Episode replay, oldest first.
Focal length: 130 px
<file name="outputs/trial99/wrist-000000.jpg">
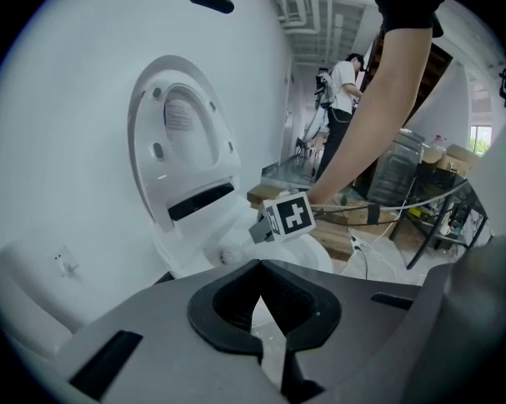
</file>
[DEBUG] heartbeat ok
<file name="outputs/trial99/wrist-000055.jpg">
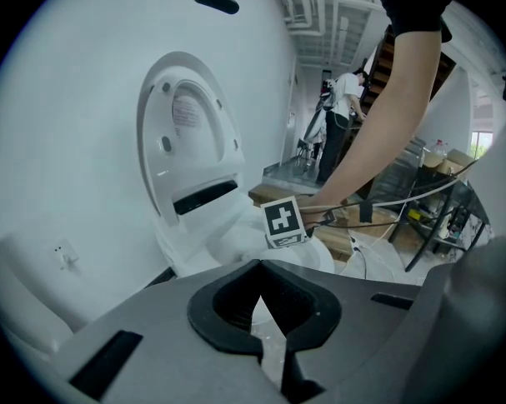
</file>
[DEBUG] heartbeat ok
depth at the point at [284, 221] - 21 cm
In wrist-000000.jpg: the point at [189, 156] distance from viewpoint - 41 cm
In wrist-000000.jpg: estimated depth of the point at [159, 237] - 31 cm
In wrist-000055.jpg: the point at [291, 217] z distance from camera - 21 cm
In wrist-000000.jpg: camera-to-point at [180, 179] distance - 31 cm
